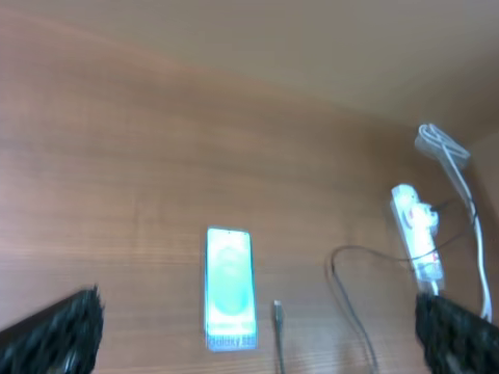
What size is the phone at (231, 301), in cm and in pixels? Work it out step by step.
Real size: about 16.4 cm
Opposite edges: (231, 229), (231, 350)
Size in the image = 350 - 229 = 121 px
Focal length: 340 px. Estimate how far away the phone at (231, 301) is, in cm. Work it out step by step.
Distance = focal length * real size / size in the image = 340 * 16.4 / 121 = 46.1 cm
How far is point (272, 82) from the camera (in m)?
0.72
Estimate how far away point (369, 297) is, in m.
0.58
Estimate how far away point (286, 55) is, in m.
0.65
